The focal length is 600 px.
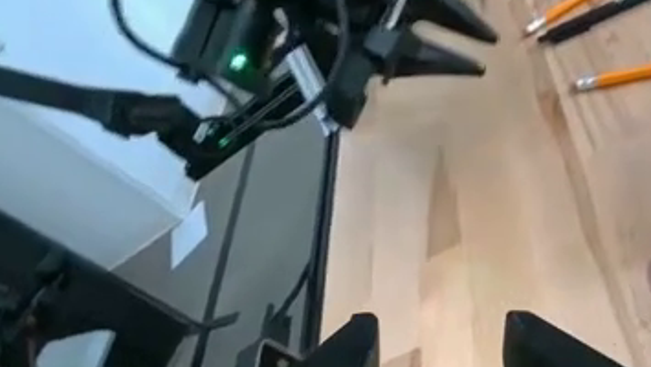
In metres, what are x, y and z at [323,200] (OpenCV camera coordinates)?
(0.000, 0.018, 0.579)

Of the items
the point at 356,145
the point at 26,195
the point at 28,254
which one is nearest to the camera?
the point at 356,145

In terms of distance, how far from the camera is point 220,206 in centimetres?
307.2

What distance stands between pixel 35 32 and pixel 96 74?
0.991 ft

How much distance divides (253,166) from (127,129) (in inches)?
89.99

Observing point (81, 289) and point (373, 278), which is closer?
point (373, 278)

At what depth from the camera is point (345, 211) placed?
54.1cm

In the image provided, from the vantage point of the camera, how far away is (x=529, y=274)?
1.144 ft

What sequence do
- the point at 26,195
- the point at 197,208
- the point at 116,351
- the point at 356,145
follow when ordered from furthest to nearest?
the point at 197,208, the point at 26,195, the point at 116,351, the point at 356,145

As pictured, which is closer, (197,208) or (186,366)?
(186,366)

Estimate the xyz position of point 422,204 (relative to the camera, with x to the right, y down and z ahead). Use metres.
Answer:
(0.078, 0.017, 0.468)

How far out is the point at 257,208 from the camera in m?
2.753

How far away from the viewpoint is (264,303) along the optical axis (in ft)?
7.210

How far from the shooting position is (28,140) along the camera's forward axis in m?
2.902

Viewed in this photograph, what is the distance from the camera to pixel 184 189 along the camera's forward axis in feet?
10.790

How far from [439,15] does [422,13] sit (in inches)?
0.53

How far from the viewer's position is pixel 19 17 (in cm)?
289.2

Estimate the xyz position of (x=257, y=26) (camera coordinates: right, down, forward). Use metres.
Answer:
(-0.049, -0.116, 0.463)

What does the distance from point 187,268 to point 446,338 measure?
2.639 m

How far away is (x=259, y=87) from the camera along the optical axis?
48.7 centimetres

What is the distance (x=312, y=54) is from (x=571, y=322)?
0.487 m

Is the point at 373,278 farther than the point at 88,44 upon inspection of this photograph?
No

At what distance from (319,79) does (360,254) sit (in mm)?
266
